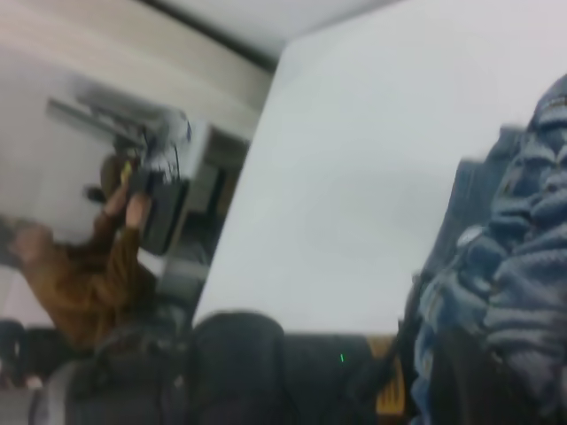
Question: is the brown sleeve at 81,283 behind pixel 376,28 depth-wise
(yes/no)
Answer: Yes.

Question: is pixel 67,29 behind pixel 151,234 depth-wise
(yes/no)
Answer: No.

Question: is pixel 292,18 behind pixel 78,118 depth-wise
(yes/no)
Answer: No.

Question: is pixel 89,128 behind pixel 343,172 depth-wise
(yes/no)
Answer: Yes.

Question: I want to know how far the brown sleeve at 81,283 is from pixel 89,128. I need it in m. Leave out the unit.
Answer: 0.86

